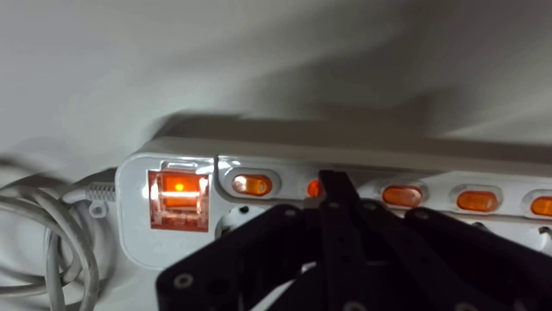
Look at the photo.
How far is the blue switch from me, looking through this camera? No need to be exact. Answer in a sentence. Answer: I can't spot any blue switch.
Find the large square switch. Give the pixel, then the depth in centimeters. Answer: [179, 190], 17 cm
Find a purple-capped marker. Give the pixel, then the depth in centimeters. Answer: This image doesn't seem to have a purple-capped marker in it.
